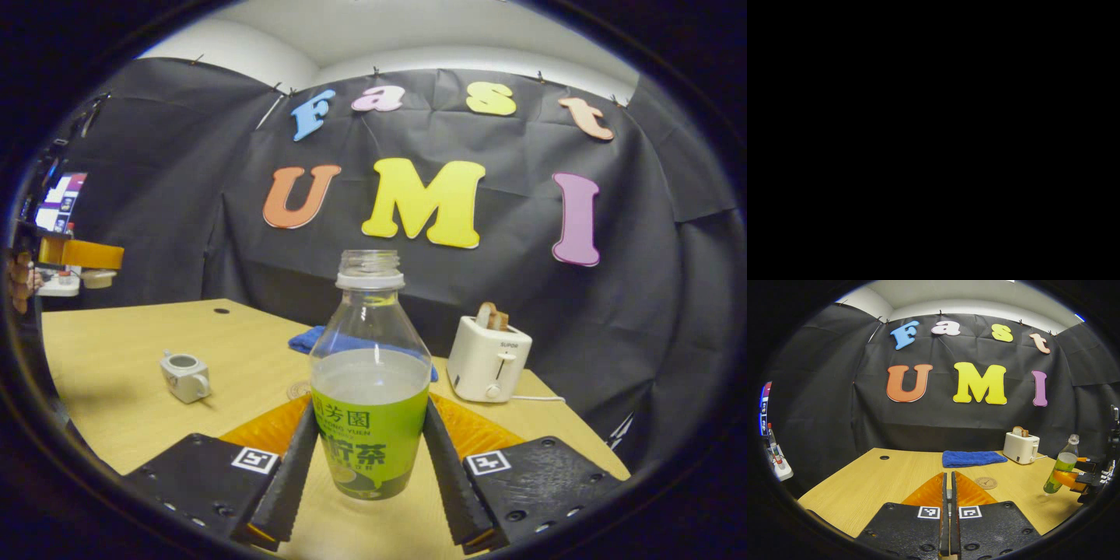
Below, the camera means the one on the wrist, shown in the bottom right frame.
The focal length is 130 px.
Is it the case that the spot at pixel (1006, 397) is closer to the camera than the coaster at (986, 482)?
No.
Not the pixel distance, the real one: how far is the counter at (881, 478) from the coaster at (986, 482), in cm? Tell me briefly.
About 38.7 cm, straight-line.
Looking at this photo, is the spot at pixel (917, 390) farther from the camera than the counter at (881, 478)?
Yes.
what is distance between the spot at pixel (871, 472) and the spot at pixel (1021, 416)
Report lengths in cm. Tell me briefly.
Roughly 87.7 cm.
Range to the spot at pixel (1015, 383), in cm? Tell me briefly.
Looks like 64.5 cm.
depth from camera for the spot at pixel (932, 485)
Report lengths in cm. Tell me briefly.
Roughly 11.3 cm from the viewpoint.
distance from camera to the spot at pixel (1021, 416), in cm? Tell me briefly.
Roughly 64.1 cm from the viewpoint.
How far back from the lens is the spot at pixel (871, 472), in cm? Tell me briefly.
41.9 cm.
